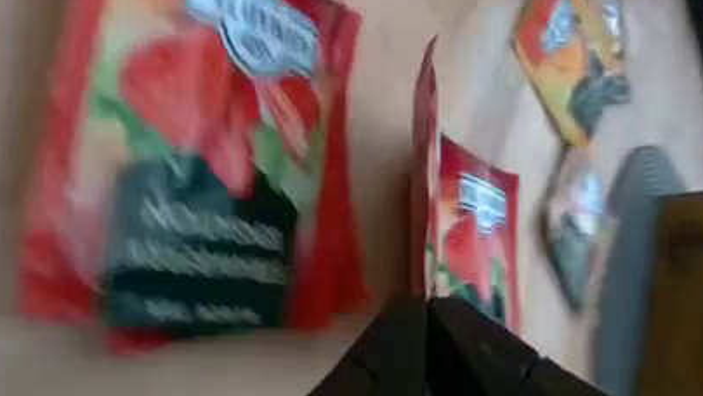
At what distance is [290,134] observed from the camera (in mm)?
122

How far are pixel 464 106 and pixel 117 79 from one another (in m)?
0.138

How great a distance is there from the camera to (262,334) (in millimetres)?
125

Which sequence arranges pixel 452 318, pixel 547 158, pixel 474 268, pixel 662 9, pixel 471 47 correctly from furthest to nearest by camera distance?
pixel 662 9 → pixel 547 158 → pixel 471 47 → pixel 474 268 → pixel 452 318

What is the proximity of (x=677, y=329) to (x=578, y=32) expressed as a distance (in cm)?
18.6

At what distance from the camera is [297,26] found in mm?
124

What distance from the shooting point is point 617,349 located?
306 millimetres

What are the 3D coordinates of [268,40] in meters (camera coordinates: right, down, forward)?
(-0.017, -0.032, 0.117)

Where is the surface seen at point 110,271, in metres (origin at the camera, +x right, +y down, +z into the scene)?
(-0.039, 0.012, 0.091)

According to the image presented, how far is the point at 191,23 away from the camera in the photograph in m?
0.102

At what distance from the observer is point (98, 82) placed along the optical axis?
3.54 inches

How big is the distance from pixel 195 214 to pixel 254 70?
0.104 feet

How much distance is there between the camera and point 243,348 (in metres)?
0.121

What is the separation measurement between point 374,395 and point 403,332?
20 millimetres

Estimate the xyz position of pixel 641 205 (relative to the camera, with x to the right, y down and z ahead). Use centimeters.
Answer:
(20.5, 0.6, 38.9)

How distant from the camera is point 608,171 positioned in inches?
13.61

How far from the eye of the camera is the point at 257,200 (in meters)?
0.114

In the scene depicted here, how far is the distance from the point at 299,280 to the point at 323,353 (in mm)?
28

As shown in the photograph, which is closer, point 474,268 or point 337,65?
point 337,65

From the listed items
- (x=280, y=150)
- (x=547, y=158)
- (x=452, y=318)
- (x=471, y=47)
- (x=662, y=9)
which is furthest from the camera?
(x=662, y=9)

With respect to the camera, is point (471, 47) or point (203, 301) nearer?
point (203, 301)

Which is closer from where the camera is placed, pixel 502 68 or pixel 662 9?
pixel 502 68

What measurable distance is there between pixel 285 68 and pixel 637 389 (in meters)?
0.292
